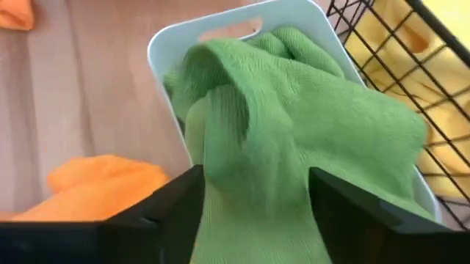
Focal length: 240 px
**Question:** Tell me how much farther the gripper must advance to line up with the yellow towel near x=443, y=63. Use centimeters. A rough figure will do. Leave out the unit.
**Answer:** 7

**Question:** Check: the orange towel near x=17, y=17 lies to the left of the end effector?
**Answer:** Yes

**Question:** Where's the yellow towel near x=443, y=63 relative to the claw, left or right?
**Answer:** right

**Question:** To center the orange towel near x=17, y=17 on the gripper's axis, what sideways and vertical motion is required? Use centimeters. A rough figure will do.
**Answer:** left 23; up 8

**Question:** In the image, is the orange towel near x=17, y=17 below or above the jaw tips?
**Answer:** Above

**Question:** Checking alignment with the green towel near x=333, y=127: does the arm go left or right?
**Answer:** right

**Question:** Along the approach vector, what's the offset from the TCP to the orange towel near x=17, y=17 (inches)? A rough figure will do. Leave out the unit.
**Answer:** 7

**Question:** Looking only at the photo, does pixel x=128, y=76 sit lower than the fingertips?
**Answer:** No

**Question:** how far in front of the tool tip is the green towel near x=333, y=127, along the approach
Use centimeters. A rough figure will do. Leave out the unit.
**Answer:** 4

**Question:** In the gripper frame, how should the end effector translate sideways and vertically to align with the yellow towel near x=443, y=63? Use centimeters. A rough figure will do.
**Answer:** right 13; up 4

